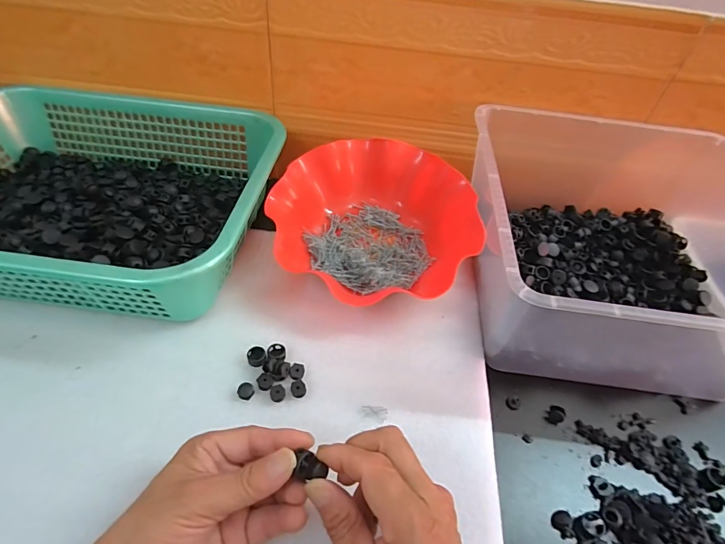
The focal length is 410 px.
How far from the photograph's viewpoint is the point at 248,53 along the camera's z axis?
18.35 inches

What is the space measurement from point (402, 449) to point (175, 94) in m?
0.513

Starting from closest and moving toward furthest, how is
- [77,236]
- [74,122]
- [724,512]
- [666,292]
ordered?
[724,512] → [77,236] → [666,292] → [74,122]

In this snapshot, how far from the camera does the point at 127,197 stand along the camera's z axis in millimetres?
468

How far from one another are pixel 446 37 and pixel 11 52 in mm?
545

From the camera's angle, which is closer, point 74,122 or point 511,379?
point 511,379

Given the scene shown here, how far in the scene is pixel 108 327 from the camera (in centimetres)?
39.6

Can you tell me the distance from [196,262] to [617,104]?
0.506 metres

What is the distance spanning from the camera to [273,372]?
0.358m

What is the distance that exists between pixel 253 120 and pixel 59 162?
276 millimetres

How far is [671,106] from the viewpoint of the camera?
0.483 metres

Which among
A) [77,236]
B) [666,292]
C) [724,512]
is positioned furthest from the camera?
[666,292]

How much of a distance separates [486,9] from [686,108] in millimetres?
275

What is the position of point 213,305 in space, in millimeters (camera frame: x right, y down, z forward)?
(-153, 34, 413)

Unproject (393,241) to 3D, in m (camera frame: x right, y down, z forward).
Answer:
(0.037, -0.037, 0.486)

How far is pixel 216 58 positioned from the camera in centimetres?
46.4

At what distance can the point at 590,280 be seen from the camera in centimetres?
47.0

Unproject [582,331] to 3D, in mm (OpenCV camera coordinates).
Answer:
(171, 46, 321)

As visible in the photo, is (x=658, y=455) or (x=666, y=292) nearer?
(x=658, y=455)

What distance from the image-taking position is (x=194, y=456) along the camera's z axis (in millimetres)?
267

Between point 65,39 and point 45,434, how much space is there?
46.3 centimetres

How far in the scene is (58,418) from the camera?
33.4 cm
